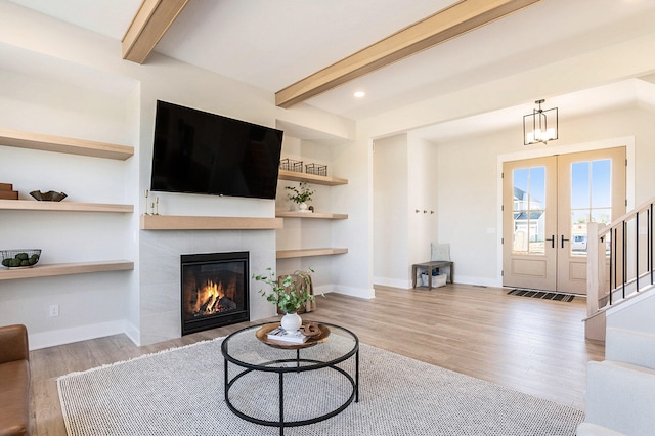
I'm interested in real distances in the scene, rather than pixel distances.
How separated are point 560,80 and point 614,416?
3.58 metres

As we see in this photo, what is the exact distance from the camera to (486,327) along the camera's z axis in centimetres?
406

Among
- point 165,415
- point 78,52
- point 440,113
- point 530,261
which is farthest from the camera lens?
point 530,261

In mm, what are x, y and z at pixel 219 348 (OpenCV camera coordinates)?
(-1032, 1247, 3299)

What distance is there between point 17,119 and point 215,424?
3.33 m

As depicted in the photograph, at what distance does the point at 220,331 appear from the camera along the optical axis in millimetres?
3877

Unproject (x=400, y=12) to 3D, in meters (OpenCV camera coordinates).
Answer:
(0.61, -1.72, 2.89)

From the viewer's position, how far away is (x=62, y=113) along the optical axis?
11.4 ft

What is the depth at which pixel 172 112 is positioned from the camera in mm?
3441

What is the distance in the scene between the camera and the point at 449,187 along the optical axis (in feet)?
24.5

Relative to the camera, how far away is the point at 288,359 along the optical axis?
270cm

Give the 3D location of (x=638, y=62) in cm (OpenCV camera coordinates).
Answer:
(296, -148, 329)

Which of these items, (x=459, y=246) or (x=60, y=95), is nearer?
(x=60, y=95)

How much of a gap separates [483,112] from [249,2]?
3.07 m

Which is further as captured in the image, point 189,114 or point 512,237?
point 512,237

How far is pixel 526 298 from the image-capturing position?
570 centimetres

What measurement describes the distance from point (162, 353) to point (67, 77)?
2804 millimetres

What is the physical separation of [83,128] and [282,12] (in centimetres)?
242

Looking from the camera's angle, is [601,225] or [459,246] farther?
[459,246]

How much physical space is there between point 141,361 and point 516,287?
20.7 ft

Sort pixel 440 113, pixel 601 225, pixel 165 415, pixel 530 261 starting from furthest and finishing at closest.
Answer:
pixel 530 261
pixel 440 113
pixel 601 225
pixel 165 415

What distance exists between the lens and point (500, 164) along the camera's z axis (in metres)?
6.73

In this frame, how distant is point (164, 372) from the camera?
2789 millimetres
